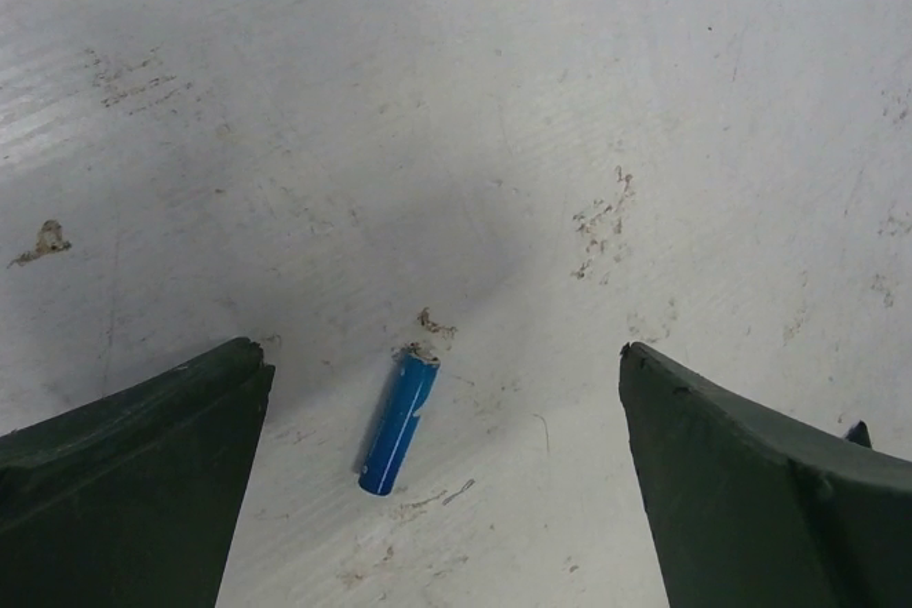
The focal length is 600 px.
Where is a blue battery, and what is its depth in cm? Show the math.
Pixel: (420, 366)
Edge pixels: (373, 492), (424, 352)
Size in pixels = sqrt((424 - 373)^2 + (492 - 352)^2) = 149 px
Actual size: about 4.4 cm
Distance from the camera = focal length * actual size / size in pixels = 600 * 4.4 / 149 = 17.7 cm
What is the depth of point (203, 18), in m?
0.127
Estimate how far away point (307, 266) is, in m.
0.152
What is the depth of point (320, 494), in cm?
17.3
